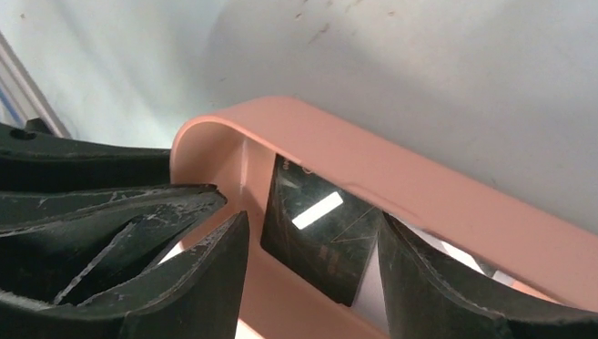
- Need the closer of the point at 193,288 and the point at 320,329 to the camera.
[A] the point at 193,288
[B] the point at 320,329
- A
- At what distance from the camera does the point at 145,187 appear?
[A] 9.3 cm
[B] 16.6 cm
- B
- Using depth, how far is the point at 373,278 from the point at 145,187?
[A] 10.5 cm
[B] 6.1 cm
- A
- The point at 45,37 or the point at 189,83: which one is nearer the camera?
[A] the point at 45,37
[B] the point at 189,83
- B
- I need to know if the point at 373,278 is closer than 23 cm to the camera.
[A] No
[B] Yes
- B
